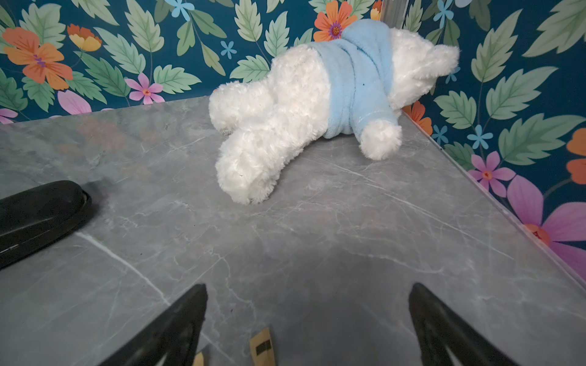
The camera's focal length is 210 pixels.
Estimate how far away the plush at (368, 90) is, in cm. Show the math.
Actual size: about 26.7 cm
Opposite edges: (219, 152), (459, 53)
Apparent size = sqrt((459 - 219)^2 + (152 - 53)^2) = 260 px
Distance = focal length * actual size / apparent size = 210 * 26.7 / 260 = 21.6 cm
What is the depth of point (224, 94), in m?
0.271
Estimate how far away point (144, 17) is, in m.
0.309
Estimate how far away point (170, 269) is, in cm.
18.1
